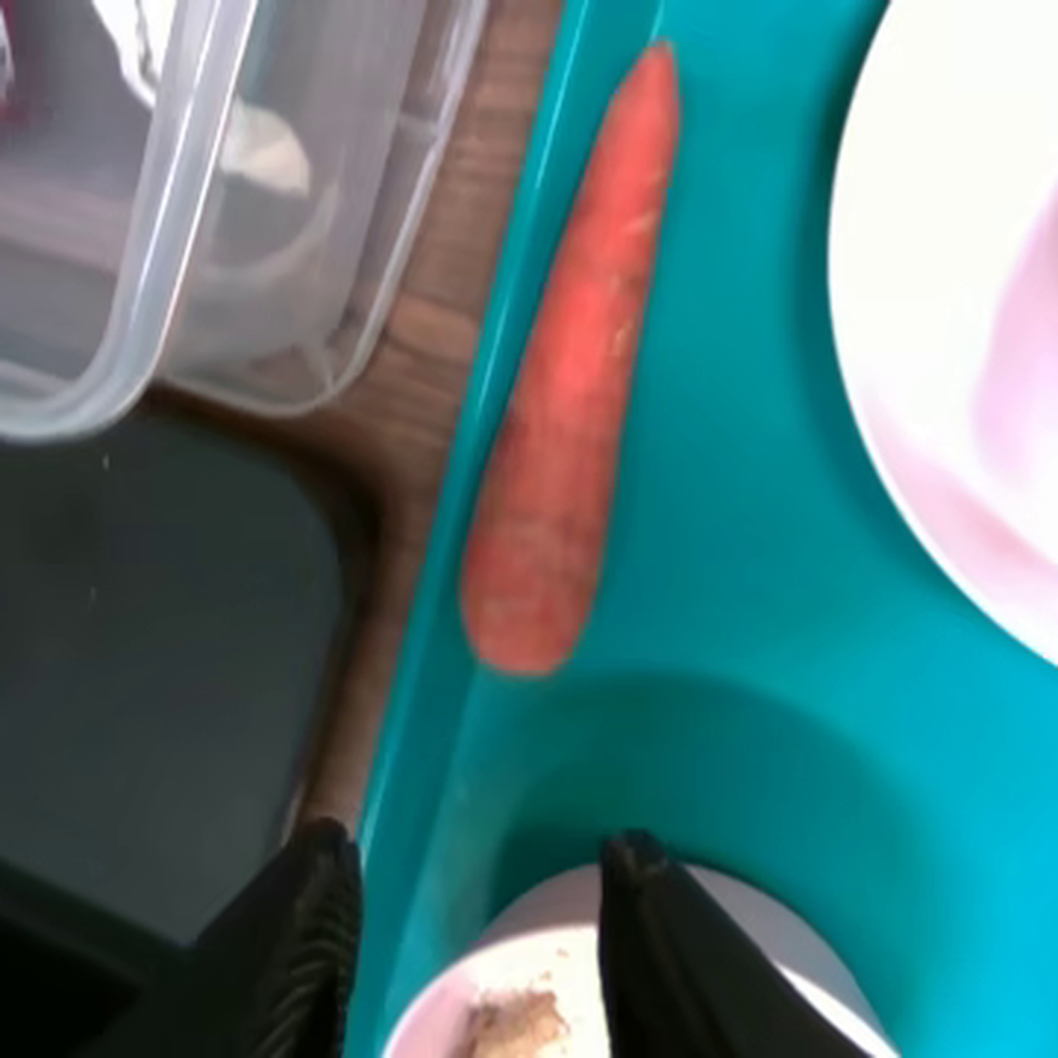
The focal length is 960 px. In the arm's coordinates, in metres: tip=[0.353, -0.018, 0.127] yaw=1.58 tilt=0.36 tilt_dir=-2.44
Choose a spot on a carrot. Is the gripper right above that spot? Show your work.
Carrot: at (542, 515)
Spot straight below the gripper: (600, 599)
Error right in the image ≈ -0.011 m
Error up in the image ≈ 0.019 m
Image right, in the arm's axes = (cos(yaw), sin(yaw)) = (cos(1.58), sin(1.58)) = (-0.009, 1.000)
Image up, in the arm's axes = (-sin(yaw), cos(yaw)) = (-1.000, -0.009)
Move = error right × image right + error up × image up = -0.011 × (-0.009, 1.000) + 0.019 × (-1.000, -0.009) = (-0.019, -0.011) m
Target = tip + move = (0.353, -0.018) + (-0.019, -0.011) = (0.334, -0.029) m
Distance to move = √((-0.019)² + (-0.011)²) = 0.022 m
Lined up (within 0.02 m)? 0.022 ≥ 0.02, so no
